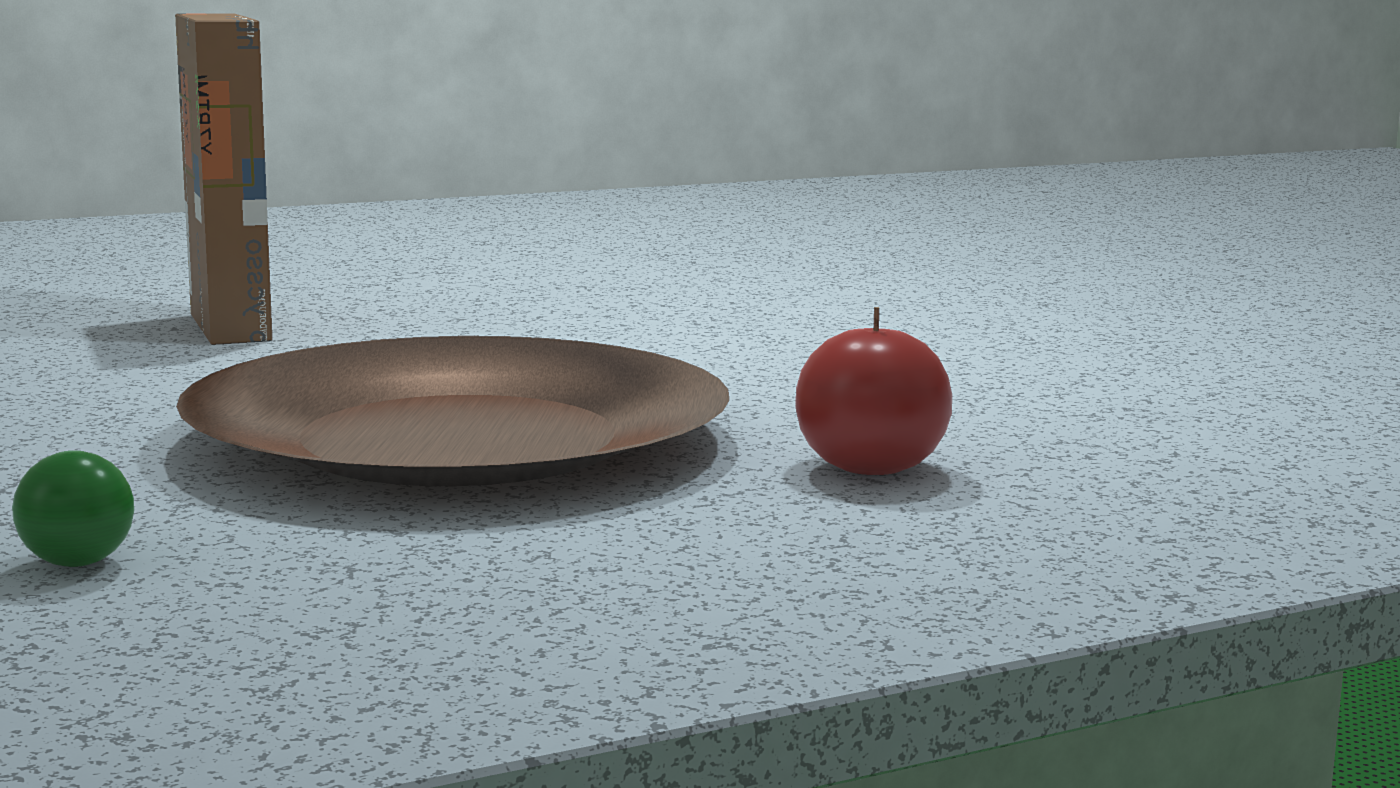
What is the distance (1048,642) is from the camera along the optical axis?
63.4 centimetres

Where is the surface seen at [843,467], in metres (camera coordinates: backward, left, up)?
(-0.818, -0.062, -0.032)

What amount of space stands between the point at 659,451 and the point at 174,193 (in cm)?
83.9

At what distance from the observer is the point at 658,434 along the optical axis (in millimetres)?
837

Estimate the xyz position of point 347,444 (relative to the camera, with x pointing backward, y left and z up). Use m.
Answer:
(-0.851, 0.160, -0.023)

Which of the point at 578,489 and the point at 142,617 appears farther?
the point at 578,489

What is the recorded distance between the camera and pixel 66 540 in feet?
2.217

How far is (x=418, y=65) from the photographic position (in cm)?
163.6

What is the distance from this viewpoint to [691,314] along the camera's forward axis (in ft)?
3.853

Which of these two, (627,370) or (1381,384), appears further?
(1381,384)

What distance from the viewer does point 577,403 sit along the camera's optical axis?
36.54 inches

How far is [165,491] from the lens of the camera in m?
0.791

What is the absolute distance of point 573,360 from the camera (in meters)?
0.967

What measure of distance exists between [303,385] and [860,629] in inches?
15.15

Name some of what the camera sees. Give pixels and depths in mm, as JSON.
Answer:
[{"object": "box", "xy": [224, 176], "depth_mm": 1050}]

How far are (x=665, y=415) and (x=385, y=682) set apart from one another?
0.308 m

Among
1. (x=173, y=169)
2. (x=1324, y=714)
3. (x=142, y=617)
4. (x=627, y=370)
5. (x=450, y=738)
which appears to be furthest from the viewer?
(x=1324, y=714)

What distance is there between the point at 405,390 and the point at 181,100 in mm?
287
